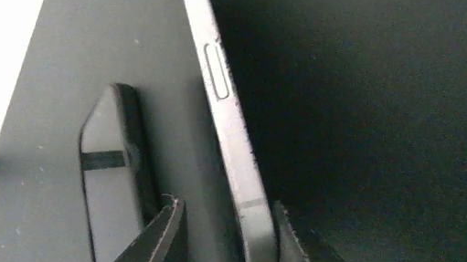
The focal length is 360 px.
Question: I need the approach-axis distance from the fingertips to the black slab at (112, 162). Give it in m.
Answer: 0.099 meters.

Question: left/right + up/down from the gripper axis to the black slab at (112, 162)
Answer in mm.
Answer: 68 millimeters to the left; 51 millimeters down.

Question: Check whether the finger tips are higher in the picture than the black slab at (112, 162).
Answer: No.

